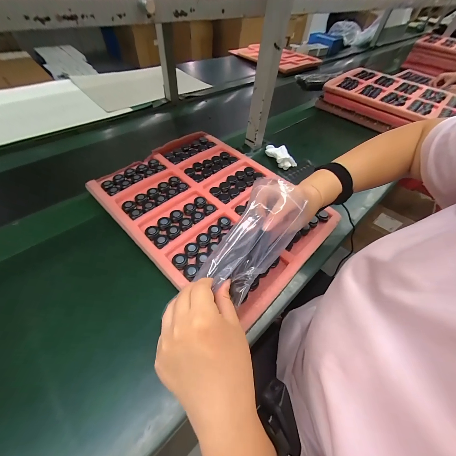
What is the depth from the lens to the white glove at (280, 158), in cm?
63.9
